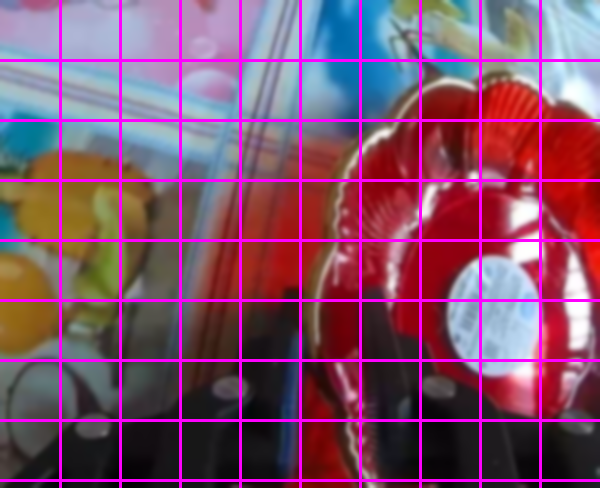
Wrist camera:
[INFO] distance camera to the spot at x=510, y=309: 15.0 cm
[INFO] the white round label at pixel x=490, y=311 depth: 14.8 cm
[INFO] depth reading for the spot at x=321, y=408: 12.7 cm
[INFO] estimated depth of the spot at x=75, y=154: 12.5 cm
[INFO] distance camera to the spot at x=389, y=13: 17.2 cm
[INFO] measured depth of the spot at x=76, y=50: 13.2 cm
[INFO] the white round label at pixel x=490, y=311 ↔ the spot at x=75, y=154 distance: 14.6 cm
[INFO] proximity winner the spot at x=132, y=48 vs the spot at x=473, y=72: The spot at x=132, y=48
